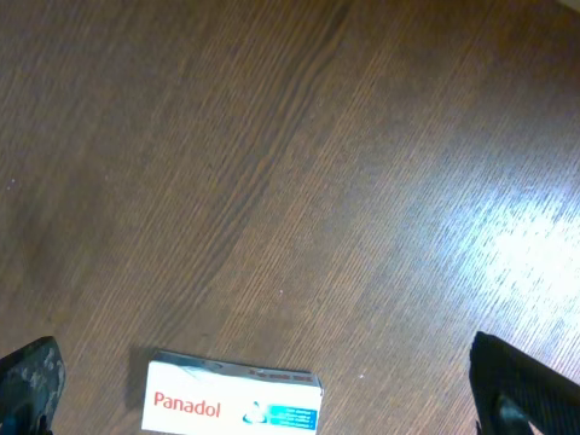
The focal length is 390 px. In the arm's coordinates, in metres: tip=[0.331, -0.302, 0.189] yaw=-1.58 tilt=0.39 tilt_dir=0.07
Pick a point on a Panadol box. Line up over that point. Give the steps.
Panadol box: at (208, 396)
Spot straight below the gripper: (261, 253)
Gap right in the picture: about -0.035 m
Gap up in the picture: about -0.095 m
Picture right, in the arm's axes = (cos(yaw), sin(yaw)) = (cos(-1.58), sin(-1.58)) = (-0.009, -1.000)
Picture up, in the arm's axes = (-sin(yaw), cos(yaw)) = (1.000, -0.009)
Move = gap right * picture right + gap up * picture up = -0.035 * (-0.009, -1.000) + (-0.095) * (1.000, -0.009) = (-0.095, 0.036) m
New position = tip + move = (0.331, -0.302) + (-0.095, 0.036) = (0.236, -0.266) m
Distance to move = sqrt((-0.095)^2 + 0.036^2) = 0.102 m
Already lined up (within 0.02 m)? 0.102 >= 0.02, so no
